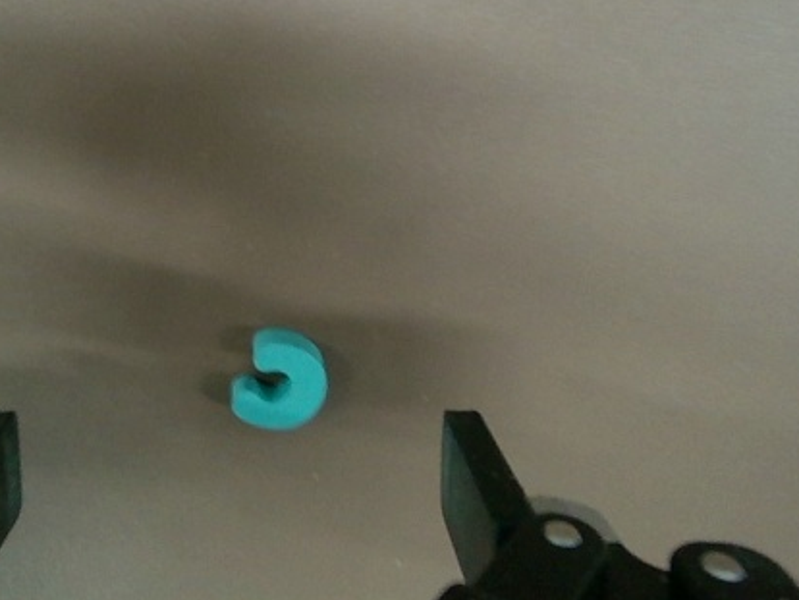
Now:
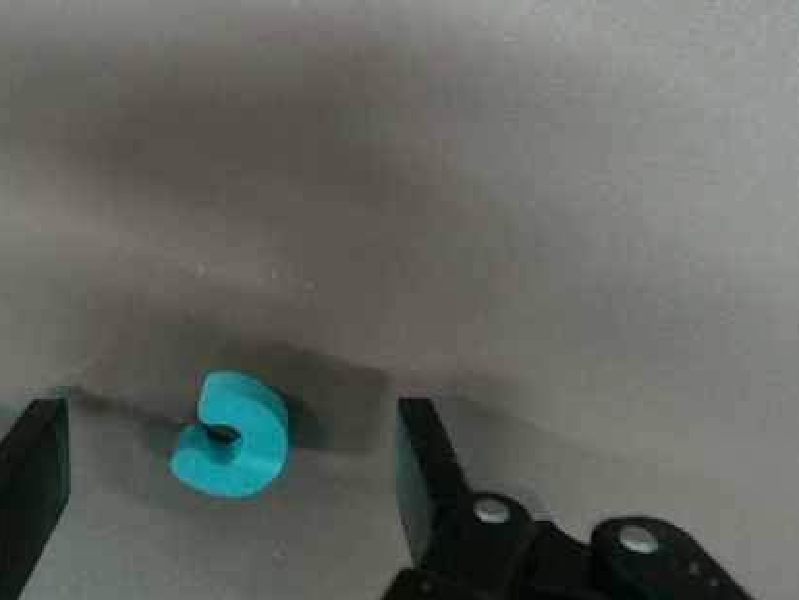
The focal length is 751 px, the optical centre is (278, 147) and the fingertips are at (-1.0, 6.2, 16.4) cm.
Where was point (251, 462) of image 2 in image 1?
[298, 399]
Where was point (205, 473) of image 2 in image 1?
[259, 410]
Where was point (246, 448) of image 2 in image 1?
[293, 388]
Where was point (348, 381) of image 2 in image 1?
[371, 330]
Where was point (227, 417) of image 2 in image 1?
[277, 365]
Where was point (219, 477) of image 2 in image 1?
[271, 413]
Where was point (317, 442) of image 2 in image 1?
[349, 379]
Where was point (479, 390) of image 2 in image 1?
[475, 334]
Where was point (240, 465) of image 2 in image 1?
[288, 403]
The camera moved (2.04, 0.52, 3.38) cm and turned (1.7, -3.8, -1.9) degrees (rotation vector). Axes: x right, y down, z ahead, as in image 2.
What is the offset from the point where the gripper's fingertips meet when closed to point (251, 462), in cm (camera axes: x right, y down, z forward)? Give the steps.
Match in image 1: (298, 399)
Lens distortion: small
With the camera's turn undone = (298, 399) rotated by (-1.7, 3.8, 1.9) degrees = (340, 426)
Disparity in x = 340 - 251 = 89 px
Pixels from centre = 340 - 278 = 62 px
Depth = (focal length · move right - pixels from centre · move ahead) / disparity = (751 · 2.04 - 62 · 3.38) / 89 = (1532.04 - 209.56) / 89 = 1322.48 / 89 = 14.9 cm
Right of the camera = (x - centre x) · depth / focal length = (251 - 278) · 14.9 / 751 = -0.5 cm
Down from the camera = (y - centre y) · depth / focal length = (462 - 147) · 14.9 / 751 = 6.2 cm
From the fingertips = (right, down, depth) - fingertips = (-0.5, 6.2, 14.9) - (-1.0, 6.2, 16.4) = (0.5, 0.0, -1.5) cm
Between the fingers? yes
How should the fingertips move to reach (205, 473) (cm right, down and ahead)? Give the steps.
Match in image 1: (259, 410)
Lens distortion: small
With the camera's turn undone = (259, 410) rotated by (-1.7, 3.8, 1.9) degrees = (300, 435)
Disparity in x = 300 - 205 = 95 px
Pixels from centre = 300 - 278 = 22 px
Depth = (focal length · move right - pixels from centre · move ahead) / disparity = (751 · 2.04 - 22 · 3.38) / 95 = (1532.04 - 74.36) / 95 = 1457.68 / 95 = 15.3 cm
Right of the camera = (x - centre x) · depth / focal length = (205 - 278) · 15.3 / 751 = -1.5 cm
Down from the camera = (y - centre y) · depth / focal length = (473 - 147) · 15.3 / 751 = 6.6 cm
From the fingertips = (right, down, depth) - fingertips = (-1.5, 6.6, 15.3) - (-1.0, 6.2, 16.4) = (-0.5, 0.4, -1.1) cm
Between the fingers? yes
